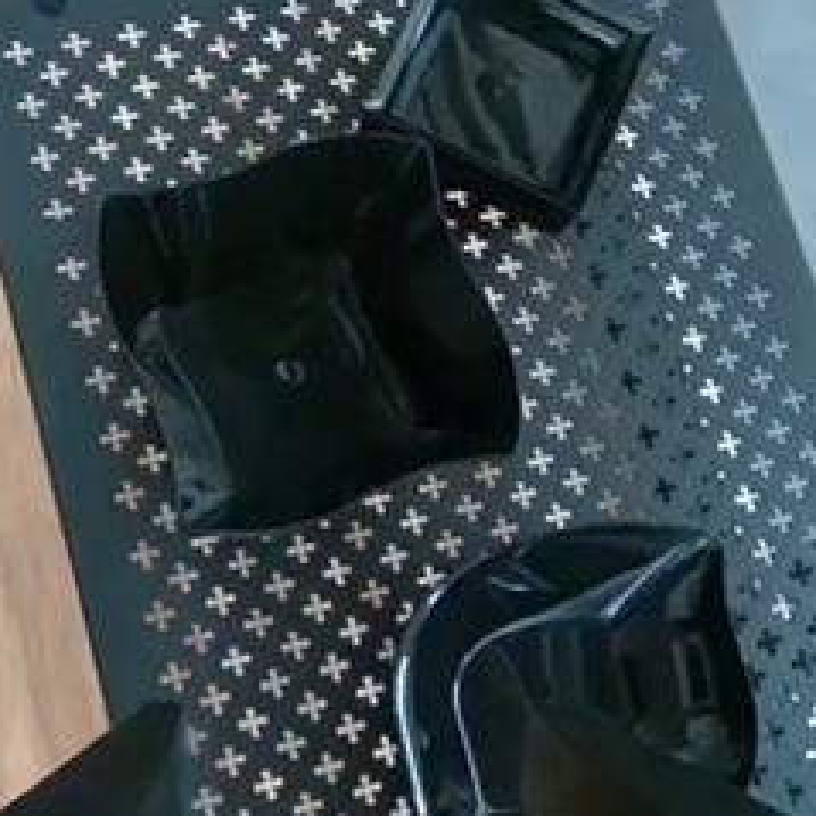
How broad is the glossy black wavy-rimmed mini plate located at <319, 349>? About 8.3cm
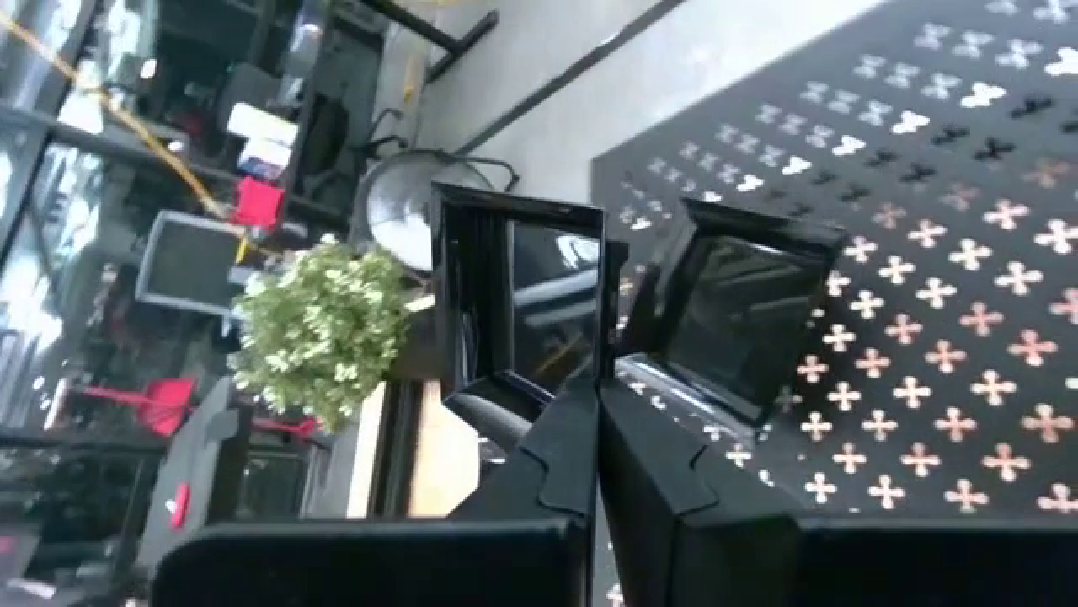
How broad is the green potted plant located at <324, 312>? About 15.7cm
